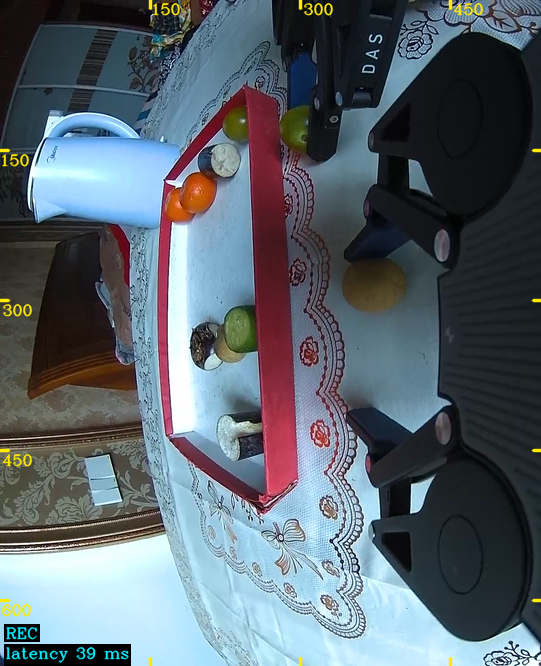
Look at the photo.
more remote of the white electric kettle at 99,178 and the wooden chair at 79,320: the wooden chair
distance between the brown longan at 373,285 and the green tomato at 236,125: 19 centimeters
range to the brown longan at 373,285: 13 centimeters
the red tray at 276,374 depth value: 19 centimeters
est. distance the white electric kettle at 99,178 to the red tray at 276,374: 39 centimeters
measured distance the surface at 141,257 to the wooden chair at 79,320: 100 centimeters
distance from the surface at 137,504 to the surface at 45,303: 128 centimeters
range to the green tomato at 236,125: 22 centimeters
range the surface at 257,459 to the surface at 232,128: 28 centimeters
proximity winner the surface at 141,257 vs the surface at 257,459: the surface at 257,459
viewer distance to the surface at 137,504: 76 centimeters
